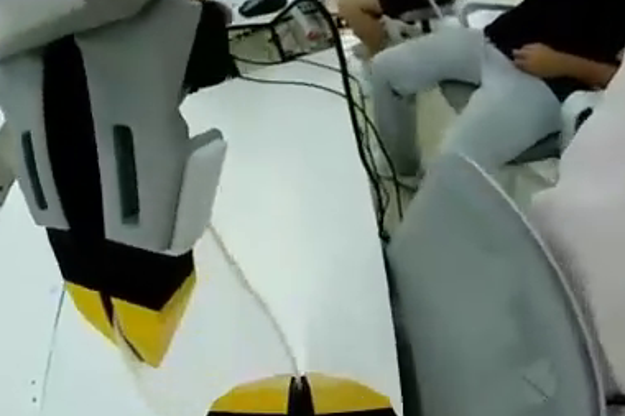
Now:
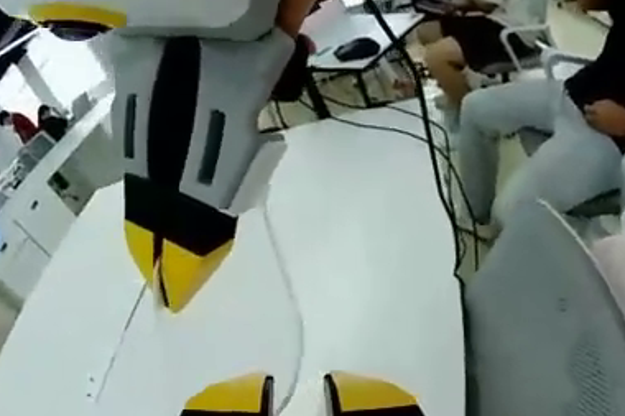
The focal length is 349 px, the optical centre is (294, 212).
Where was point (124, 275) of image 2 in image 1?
[48, 266]
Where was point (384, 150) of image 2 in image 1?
[295, 105]
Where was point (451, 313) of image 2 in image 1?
[376, 270]
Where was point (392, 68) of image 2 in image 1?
[306, 19]
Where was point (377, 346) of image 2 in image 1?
[303, 312]
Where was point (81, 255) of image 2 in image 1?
[7, 251]
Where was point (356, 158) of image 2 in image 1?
[266, 116]
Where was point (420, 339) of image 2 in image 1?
[347, 302]
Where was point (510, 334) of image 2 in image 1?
[441, 293]
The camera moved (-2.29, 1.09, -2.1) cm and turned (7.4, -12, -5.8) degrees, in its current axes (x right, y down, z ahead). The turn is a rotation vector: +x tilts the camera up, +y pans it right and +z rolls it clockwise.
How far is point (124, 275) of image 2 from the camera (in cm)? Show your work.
In image 1: (48, 266)
Lens distortion: too large to triangulate
Depth by eye ≈ 71.7 cm
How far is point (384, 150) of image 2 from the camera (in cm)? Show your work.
In image 1: (295, 105)
Lens distortion: small
With the camera's turn undone = (295, 105) rotated by (-7.4, 12, 5.8) degrees = (377, 155)
Parallax in x = 377 - 384 = -7 px, too small to triangulate
Depth by eye ≈ 65.0 cm
